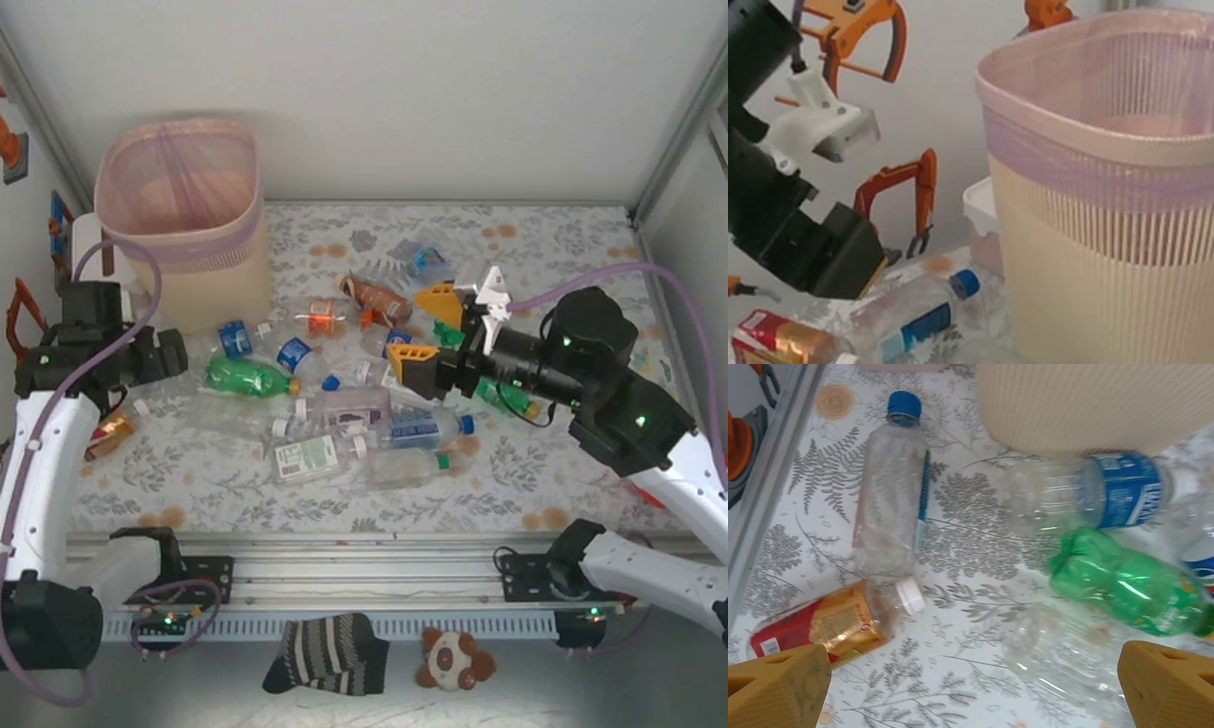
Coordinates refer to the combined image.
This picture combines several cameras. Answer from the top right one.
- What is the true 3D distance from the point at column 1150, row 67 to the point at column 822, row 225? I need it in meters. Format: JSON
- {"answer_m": 0.392}
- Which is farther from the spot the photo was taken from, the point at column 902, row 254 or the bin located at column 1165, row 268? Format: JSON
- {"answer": "point at column 902, row 254"}
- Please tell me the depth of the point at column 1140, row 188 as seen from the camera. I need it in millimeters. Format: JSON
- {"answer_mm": 444}
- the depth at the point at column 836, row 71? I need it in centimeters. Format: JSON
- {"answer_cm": 76.4}
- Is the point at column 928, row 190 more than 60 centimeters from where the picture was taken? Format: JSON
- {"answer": true}
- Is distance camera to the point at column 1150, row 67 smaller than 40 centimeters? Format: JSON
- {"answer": false}
